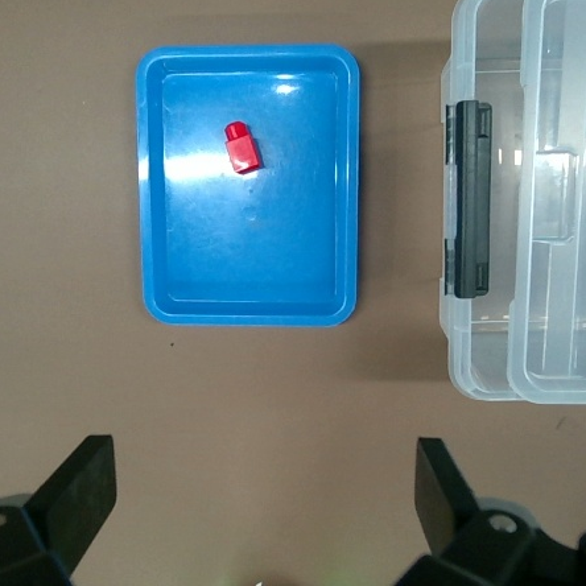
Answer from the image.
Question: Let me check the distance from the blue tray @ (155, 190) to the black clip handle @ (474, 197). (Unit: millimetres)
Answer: 377 millimeters

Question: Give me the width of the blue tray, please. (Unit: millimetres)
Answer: 264 millimeters

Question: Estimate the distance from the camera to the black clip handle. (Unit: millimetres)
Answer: 451 millimeters

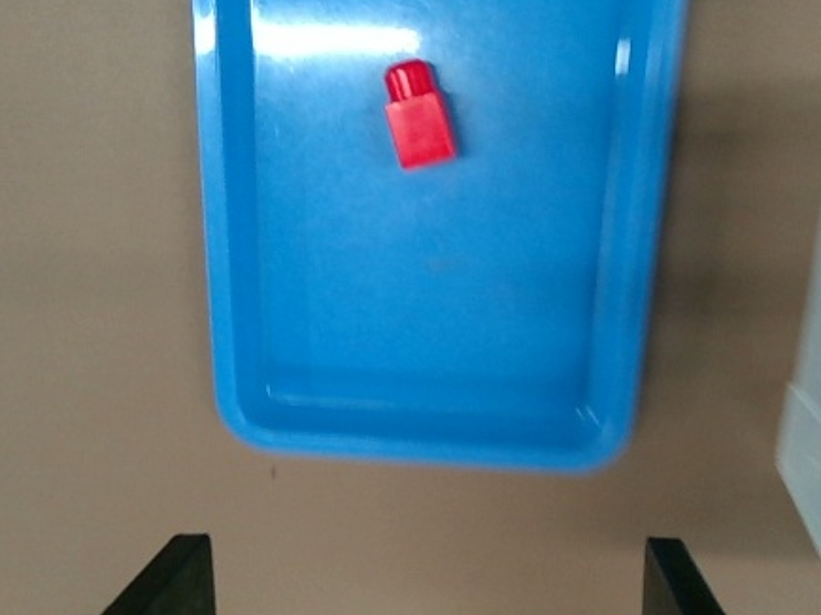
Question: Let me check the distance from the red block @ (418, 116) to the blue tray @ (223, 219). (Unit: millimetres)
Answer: 133 millimeters

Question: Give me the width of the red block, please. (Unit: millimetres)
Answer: 34 millimeters

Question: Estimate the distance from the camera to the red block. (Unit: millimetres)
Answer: 407 millimeters

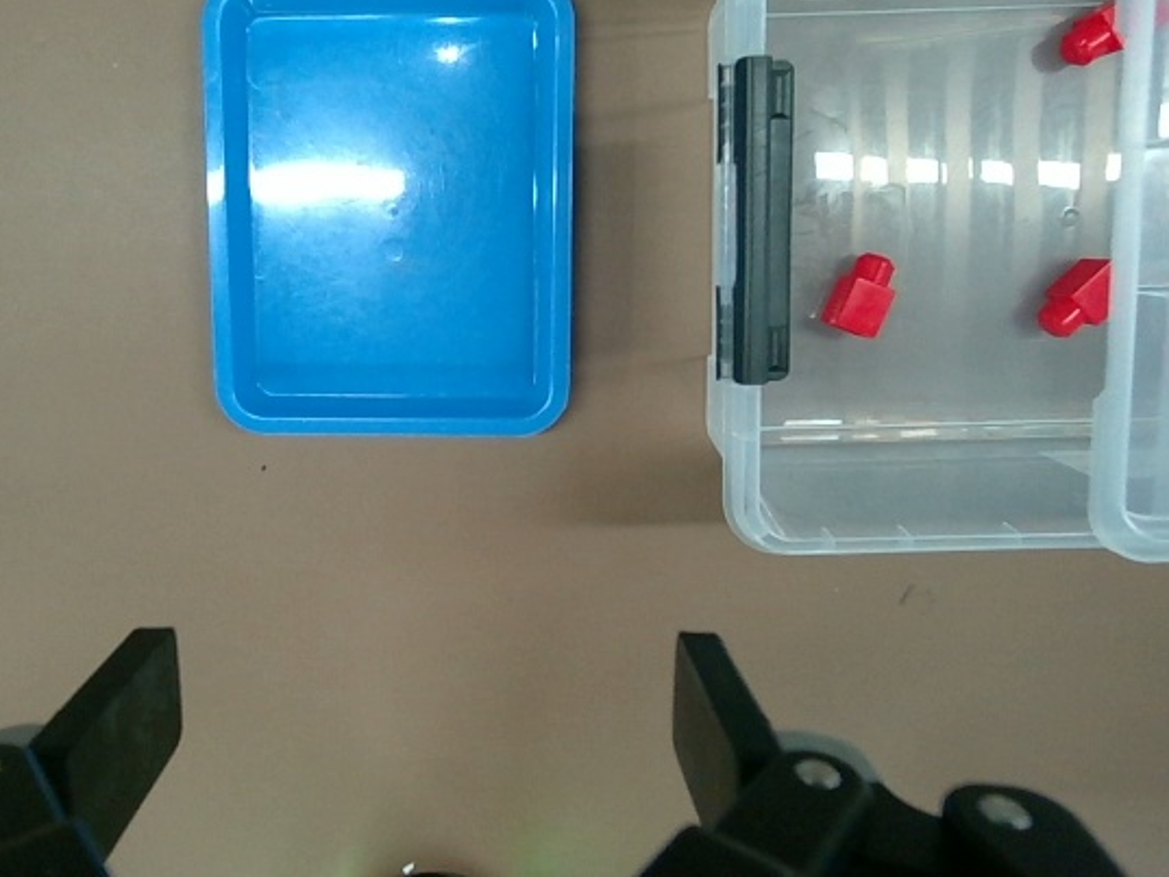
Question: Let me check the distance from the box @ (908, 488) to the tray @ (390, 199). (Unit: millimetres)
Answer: 429 millimeters

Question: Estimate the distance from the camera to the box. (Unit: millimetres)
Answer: 596 millimeters

